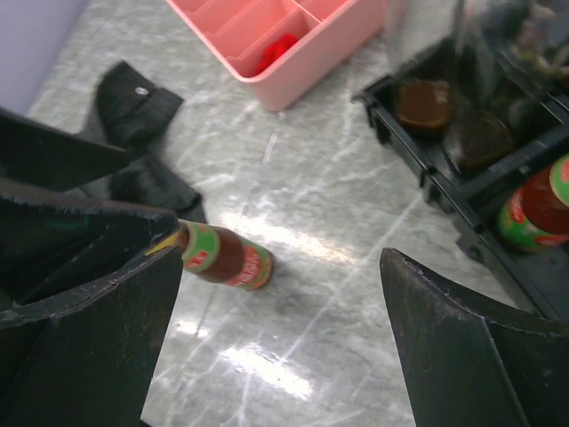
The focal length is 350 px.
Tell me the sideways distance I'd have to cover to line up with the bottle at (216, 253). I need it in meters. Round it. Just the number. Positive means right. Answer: -0.06
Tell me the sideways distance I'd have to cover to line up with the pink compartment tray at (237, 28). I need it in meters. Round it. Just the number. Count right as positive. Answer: -0.07
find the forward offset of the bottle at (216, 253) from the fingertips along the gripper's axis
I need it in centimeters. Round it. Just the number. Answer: 8
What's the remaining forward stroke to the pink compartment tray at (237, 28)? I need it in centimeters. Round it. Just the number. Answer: 40
